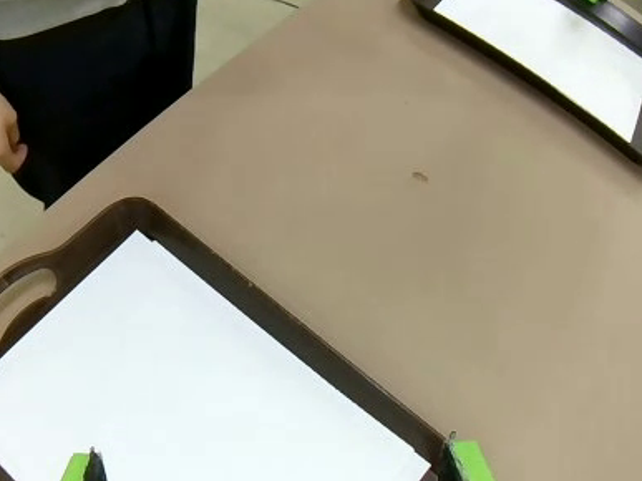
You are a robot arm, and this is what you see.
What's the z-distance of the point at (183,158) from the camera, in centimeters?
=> ~55.5 cm
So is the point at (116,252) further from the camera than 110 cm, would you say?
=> nope
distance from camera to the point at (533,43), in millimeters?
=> ~731 mm
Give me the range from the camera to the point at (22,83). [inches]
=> ~24.6 in
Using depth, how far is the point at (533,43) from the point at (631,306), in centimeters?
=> ~36.6 cm
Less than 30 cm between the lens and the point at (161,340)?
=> nope
